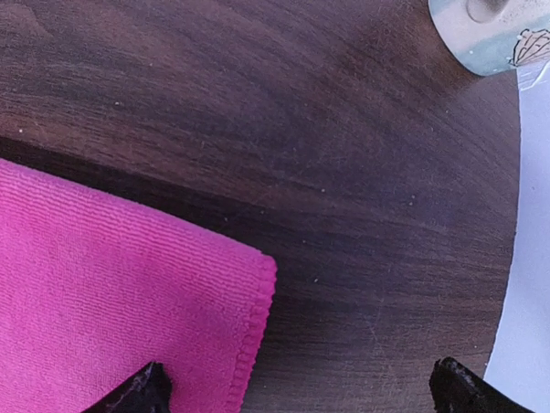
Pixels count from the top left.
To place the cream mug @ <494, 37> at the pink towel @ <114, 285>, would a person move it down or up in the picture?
down

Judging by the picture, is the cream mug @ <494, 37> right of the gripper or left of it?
right

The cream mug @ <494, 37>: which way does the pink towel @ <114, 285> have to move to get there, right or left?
right

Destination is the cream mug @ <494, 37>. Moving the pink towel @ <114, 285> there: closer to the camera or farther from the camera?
farther

